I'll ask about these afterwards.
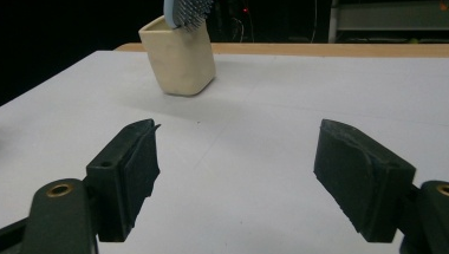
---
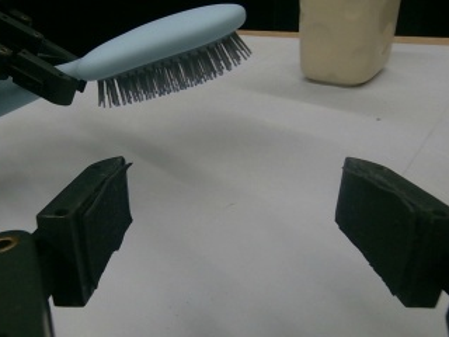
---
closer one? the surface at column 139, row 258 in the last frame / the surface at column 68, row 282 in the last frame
The surface at column 68, row 282 in the last frame

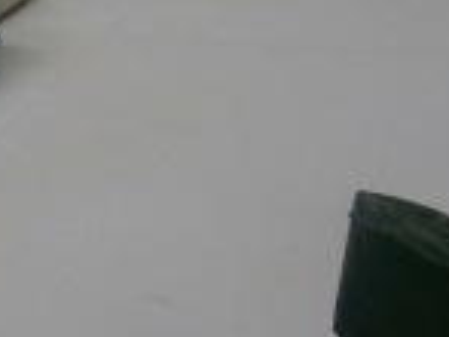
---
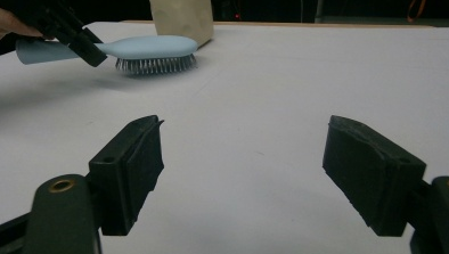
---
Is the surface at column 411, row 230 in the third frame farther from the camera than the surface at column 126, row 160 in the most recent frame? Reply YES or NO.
YES

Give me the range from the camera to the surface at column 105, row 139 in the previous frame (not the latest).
0.282 m

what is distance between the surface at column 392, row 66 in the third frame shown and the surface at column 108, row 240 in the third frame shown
0.180 m

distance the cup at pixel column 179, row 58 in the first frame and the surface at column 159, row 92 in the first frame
0.102 m

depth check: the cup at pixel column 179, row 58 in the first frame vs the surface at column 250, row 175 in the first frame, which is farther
The cup at pixel column 179, row 58 in the first frame

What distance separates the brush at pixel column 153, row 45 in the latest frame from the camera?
0.322 m

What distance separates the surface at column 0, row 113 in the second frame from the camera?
0.221 m

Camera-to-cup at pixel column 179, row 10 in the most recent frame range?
0.369 m

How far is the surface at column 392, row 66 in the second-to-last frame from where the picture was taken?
0.341 m

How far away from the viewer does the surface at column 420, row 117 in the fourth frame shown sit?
0.213 m

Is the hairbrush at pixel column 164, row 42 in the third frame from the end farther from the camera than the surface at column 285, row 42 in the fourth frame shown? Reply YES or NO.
NO

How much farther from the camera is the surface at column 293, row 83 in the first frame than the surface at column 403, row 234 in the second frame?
0.310 m

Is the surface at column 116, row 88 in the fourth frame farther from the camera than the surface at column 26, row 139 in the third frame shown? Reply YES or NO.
YES

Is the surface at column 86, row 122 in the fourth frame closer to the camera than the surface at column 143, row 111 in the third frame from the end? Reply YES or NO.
YES

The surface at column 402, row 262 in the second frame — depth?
0.075 m

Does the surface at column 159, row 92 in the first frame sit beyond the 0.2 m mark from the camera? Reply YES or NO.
YES

